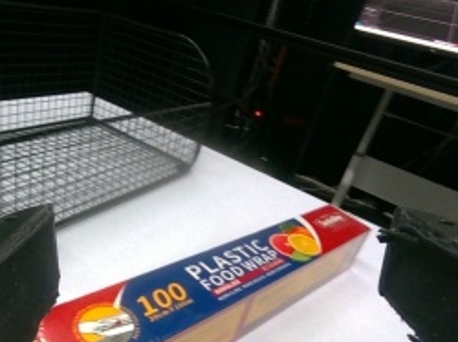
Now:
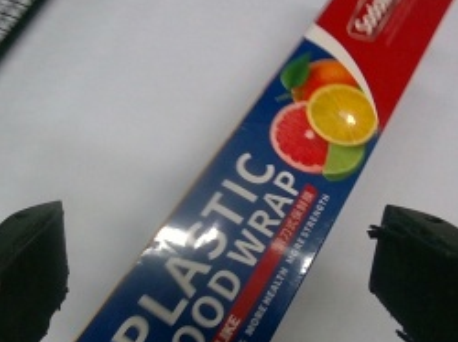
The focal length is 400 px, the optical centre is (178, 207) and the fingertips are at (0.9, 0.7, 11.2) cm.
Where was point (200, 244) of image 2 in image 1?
[230, 257]
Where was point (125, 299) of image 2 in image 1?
[193, 259]
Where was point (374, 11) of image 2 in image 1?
[329, 220]
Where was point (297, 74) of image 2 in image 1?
[287, 227]
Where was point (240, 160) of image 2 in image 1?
[253, 241]
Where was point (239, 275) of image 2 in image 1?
[243, 270]
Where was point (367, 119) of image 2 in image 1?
[315, 248]
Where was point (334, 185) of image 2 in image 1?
[294, 261]
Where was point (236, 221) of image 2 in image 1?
[247, 256]
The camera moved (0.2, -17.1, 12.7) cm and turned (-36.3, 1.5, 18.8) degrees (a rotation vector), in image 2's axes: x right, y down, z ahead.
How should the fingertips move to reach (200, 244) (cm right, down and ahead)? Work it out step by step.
Same point in image 1: (230, 257)
Lens distortion: small
With the camera's turn undone = (230, 257) rotated by (36.3, -1.5, -18.8) degrees = (195, -33)
Parallax in y = -33 − 244 = -277 px
Pixels from centre = -33 − 207 = -240 px
Depth = (focal length × move down − pixels from centre × move ahead) / parallax = (400 × (-17.1) − (-240) × 12.7) / (-277) = (-6840 − (-3048)) / (-277) = -3792 / (-277) = 13.7 cm
Right of the camera = (x − centre x) × depth / focal length = (200 − 178) × 13.7 / 400 = 0.8 cm
Down from the camera = (y − centre y) × depth / focal length = (244 − 207) × 13.7 / 400 = 1.3 cm
From the fingertips = (right, down, depth) − fingertips = (0.8, 1.3, 13.7) − (0.9, 0.7, 11.2) = (-0.1, 0.6, 2.5) cm
Between the fingers? no
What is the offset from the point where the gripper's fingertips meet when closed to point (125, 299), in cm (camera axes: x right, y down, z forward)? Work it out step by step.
Same point in image 1: (193, 259)
Lens distortion: small
With the camera's turn undone = (193, 259) rotated by (36.3, -1.5, -18.8) degrees = (155, -16)
Parallax in y = -16 − 299 = -315 px
Pixels from centre = -16 − 207 = -223 px
Depth = (focal length × move down − pixels from centre × move ahead) / parallax = (400 × (-17.1) − (-223) × 12.7) / (-315) = (-6840 − (-2832.1)) / (-315) = -4007.9 / (-315) = 12.7 cm
Right of the camera = (x − centre x) × depth / focal length = (125 − 178) × 12.7 / 400 = -1.7 cm
Down from the camera = (y − centre y) × depth / focal length = (299 − 207) × 12.7 / 400 = 2.9 cm
From the fingertips = (right, down, depth) − fingertips = (-1.7, 2.9, 12.7) − (0.9, 0.7, 11.2) = (-2.6, 2.2, 1.5) cm
Between the fingers? no
